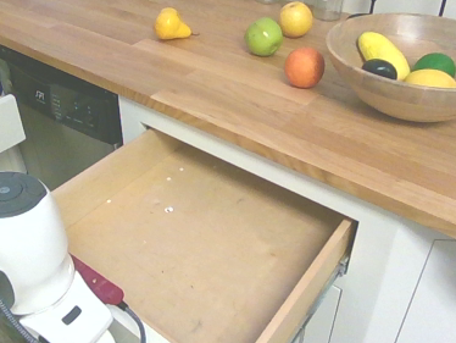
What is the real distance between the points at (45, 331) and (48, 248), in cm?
9.3
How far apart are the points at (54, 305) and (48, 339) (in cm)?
3.2
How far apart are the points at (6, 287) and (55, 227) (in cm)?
6.6
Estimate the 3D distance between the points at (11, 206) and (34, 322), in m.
0.141
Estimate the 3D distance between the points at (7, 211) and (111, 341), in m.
0.195
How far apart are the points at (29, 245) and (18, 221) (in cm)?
2.9
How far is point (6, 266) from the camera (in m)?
0.431
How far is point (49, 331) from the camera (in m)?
0.476
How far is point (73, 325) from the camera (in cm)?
48.4
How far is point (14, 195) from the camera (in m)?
0.429
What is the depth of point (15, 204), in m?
0.422
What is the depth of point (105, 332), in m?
0.507
